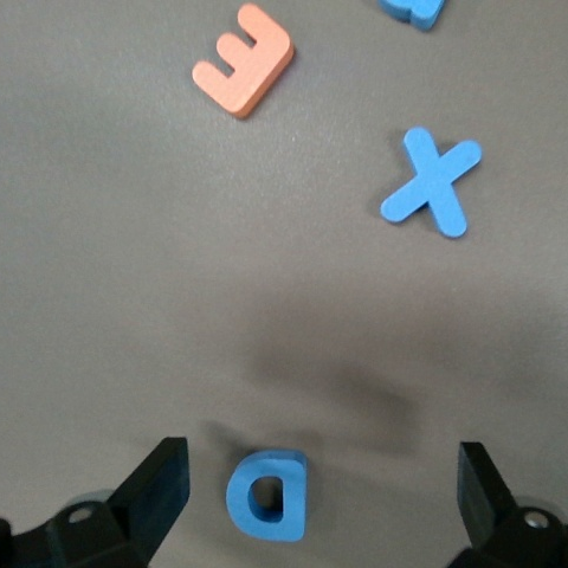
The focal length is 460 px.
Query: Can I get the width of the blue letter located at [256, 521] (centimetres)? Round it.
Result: My estimate is 3 centimetres.
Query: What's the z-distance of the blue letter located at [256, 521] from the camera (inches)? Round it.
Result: It's 7 inches away.
